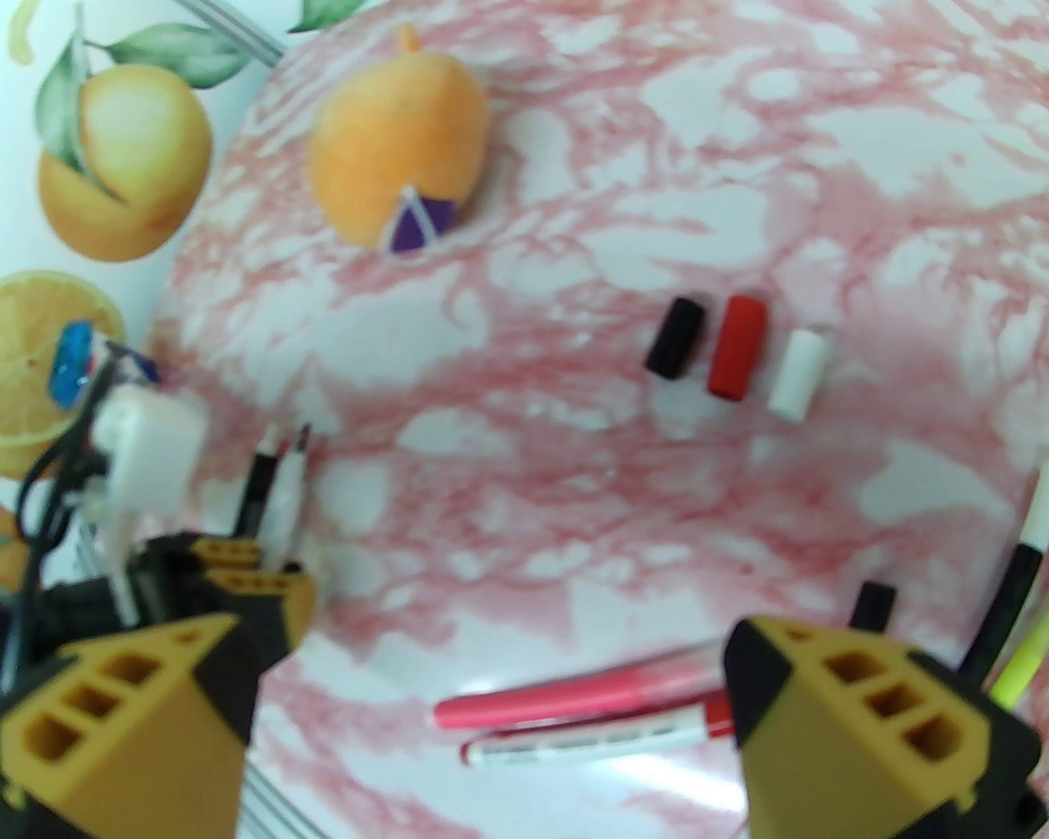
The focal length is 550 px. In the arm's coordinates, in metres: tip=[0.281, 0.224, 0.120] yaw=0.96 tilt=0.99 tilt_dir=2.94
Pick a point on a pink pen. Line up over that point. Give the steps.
Pink pen: at (675, 677)
Where the gripper would land: (666, 629)
Gap right in the picture ≈ 0.005 m
Gap up in the picture ≈ -0.019 m
Picture right, in the arm's axes = (cos(yaw), sin(yaw)) = (cos(0.96), sin(0.96)) = (0.574, 0.819)
Picture up, in the arm's axes = (-sin(yaw), cos(yaw)) = (-0.819, 0.574)
Move = gap right × picture right + gap up × picture up = 0.005 × (0.574, 0.819) + (-0.019) × (-0.819, 0.574) = (0.018, -0.007) m
New position = tip + move = (0.281, 0.224) + (0.018, -0.007) = (0.299, 0.217) m
Length of the move = √(0.018² + (-0.007)²) = 0.019 m
Lined up to begin with (within 0.02 m)? 0.019 < 0.02, so yes
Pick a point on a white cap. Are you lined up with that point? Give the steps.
White cap: at (806, 356)
Where the gripper would land: (666, 629)
Gap right in the picture ≈ 0.066 m
Gap up in the picture ≈ 0.087 m
Picture right, in the arm's axes = (cos(yaw), sin(yaw)) = (cos(0.96), sin(0.96)) = (0.574, 0.819)
Picture up, in the arm's axes = (-sin(yaw), cos(yaw)) = (-0.819, 0.574)
Move = gap right × picture right + gap up × picture up = 0.066 × (0.574, 0.819) + 0.087 × (-0.819, 0.574) = (-0.033, 0.104) m
New position = tip + move = (0.281, 0.224) + (-0.033, 0.104) = (0.248, 0.328) m
Length of the move = √((-0.033)² + 0.104²) = 0.109 m
Lined up (within 0.02 m)? 0.109 ≥ 0.02, so no
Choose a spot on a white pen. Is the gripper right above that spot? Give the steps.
White pen: at (279, 523)
Where the gripper would land: (666, 629)
Gap right in the picture ≈ -0.205 m
Gap up in the picture ≈ 0.056 m
Picture right, in the arm's axes = (cos(yaw), sin(yaw)) = (cos(0.96), sin(0.96)) = (0.574, 0.819)
Picture up, in the arm's axes = (-sin(yaw), cos(yaw)) = (-0.819, 0.574)
Move = gap right × picture right + gap up × picture up = -0.205 × (0.574, 0.819) + 0.056 × (-0.819, 0.574) = (-0.164, -0.136) m
New position = tip + move = (0.281, 0.224) + (-0.164, -0.136) = (0.117, 0.088) m
Length of the move = √((-0.164)² + (-0.136)²) = 0.213 m
Lined up (within 0.02 m)? 0.213 ≥ 0.02, so no
